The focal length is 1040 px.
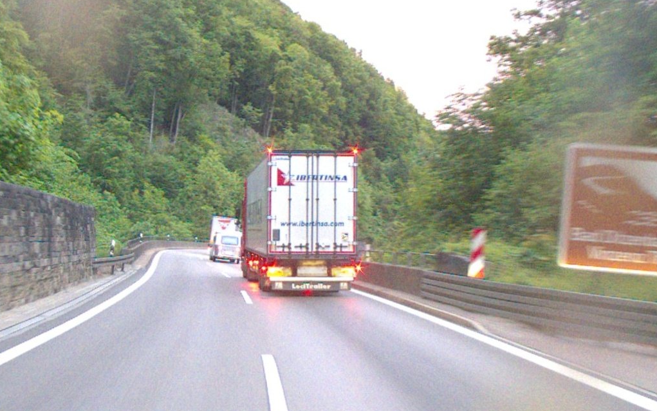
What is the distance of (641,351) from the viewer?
1734 centimetres

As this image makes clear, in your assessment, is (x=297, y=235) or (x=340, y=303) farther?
(x=297, y=235)

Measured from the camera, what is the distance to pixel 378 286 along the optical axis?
34.7 m

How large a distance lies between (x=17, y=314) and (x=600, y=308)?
11.6 m

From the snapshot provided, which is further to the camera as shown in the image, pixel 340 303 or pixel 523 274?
pixel 340 303

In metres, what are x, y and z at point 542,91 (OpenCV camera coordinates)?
(10.87, -5.50, 53.70)

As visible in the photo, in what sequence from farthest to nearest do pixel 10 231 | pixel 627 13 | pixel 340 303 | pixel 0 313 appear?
pixel 627 13, pixel 340 303, pixel 10 231, pixel 0 313

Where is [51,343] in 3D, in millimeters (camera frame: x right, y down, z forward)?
(-4277, 2024, 15822)

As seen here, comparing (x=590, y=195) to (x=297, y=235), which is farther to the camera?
(x=297, y=235)

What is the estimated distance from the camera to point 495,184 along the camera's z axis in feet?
127

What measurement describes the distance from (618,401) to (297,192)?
18.3 m

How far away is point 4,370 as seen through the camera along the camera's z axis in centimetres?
1253

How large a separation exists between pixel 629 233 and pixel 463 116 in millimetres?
25483

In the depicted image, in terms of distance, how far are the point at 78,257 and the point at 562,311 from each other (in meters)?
18.1

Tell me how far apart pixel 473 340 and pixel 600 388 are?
5742 mm

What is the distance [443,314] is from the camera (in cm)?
2218

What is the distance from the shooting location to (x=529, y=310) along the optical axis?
19.5m

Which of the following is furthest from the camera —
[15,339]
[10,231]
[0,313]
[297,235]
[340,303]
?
[297,235]

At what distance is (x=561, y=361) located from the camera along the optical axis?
1416cm

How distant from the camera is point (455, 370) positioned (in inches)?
512

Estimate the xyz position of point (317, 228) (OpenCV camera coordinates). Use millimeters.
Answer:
(-296, 595, 28320)

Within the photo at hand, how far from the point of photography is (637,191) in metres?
21.0

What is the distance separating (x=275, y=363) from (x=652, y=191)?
1053 centimetres
